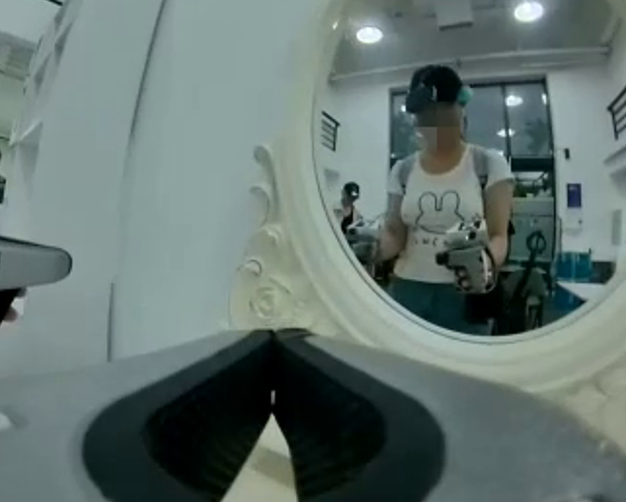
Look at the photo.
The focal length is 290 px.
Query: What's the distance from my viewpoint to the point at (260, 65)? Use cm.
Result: 46.8
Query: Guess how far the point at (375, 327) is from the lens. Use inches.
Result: 13.2
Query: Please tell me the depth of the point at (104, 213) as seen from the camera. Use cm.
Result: 69.0
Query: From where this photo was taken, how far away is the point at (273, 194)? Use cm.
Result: 41.2
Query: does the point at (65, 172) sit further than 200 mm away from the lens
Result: Yes.
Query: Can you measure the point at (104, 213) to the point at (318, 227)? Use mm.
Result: 664
